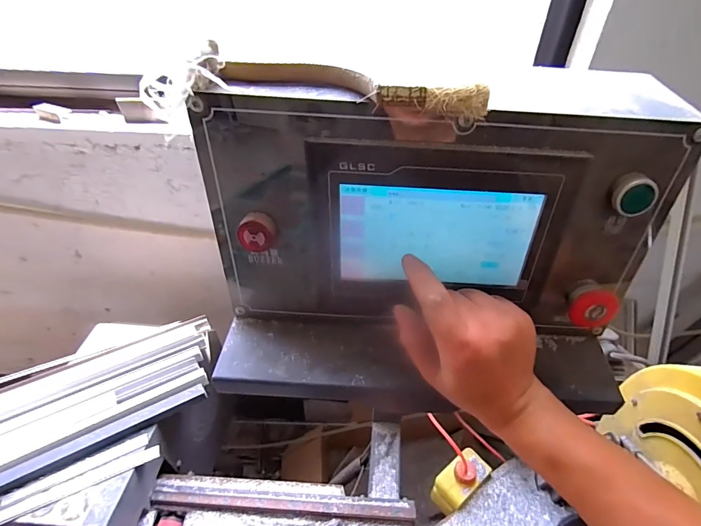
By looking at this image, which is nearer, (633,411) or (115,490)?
(633,411)

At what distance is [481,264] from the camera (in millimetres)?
327

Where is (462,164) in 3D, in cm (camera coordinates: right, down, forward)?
(8.1, -7.0, 27.7)

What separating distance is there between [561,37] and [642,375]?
54.5 cm

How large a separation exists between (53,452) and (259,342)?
0.54 meters

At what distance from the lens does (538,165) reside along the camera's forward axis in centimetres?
27.0

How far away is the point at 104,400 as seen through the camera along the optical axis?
720 mm

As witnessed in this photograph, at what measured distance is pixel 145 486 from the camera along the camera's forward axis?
2.226ft

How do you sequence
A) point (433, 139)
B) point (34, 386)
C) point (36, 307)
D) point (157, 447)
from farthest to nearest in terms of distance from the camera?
point (36, 307) → point (34, 386) → point (157, 447) → point (433, 139)

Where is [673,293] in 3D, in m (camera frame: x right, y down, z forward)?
(0.629, 0.060, 0.715)

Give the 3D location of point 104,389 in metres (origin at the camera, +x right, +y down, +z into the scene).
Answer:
(-0.446, 0.232, 0.741)

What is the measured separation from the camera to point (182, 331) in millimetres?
842

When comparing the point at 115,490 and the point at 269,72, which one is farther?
the point at 115,490

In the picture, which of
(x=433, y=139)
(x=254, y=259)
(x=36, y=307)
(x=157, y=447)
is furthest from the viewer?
(x=36, y=307)

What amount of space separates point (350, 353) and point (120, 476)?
529mm

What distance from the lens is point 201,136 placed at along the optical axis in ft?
0.95

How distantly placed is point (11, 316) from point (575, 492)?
148.8cm

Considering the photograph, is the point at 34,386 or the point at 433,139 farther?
the point at 34,386

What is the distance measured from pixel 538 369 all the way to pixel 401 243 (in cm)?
17.6

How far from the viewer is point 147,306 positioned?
112.4cm

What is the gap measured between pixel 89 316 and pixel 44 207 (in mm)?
397

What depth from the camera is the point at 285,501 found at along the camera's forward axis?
694mm

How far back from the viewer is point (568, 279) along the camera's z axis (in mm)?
334
